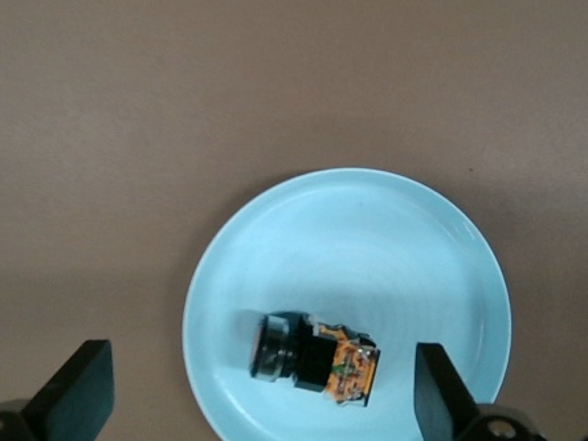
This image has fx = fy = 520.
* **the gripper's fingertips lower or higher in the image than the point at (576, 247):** lower
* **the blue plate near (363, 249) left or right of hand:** right
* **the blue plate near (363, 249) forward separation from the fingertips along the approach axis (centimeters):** 14.1
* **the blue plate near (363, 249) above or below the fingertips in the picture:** above
